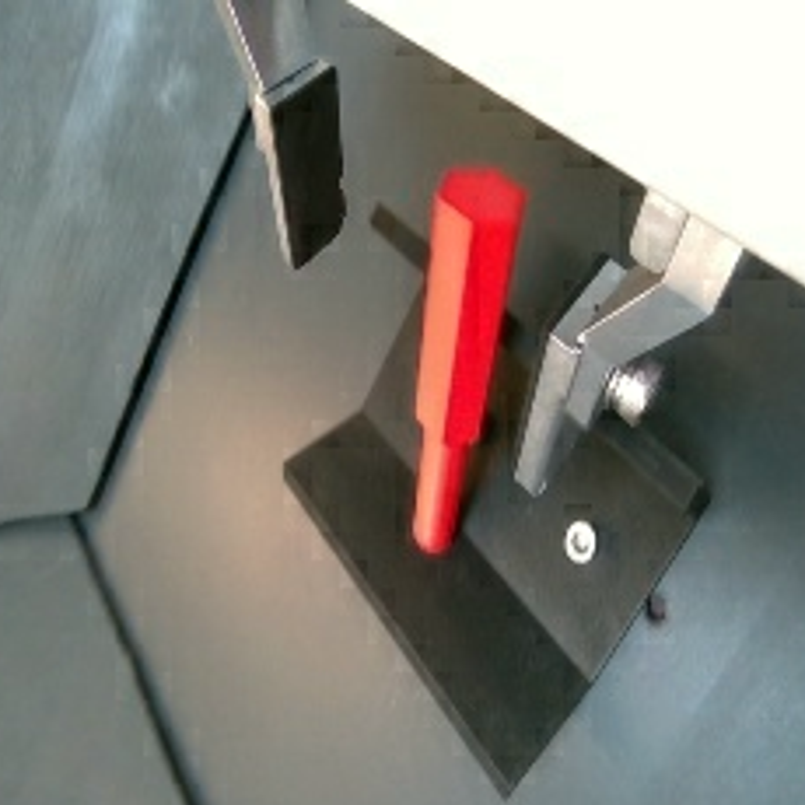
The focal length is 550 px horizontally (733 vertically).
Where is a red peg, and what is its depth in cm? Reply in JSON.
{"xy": [477, 211], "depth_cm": 12.7}
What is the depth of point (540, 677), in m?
0.175
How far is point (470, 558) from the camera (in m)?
0.198
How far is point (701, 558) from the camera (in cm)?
16.8
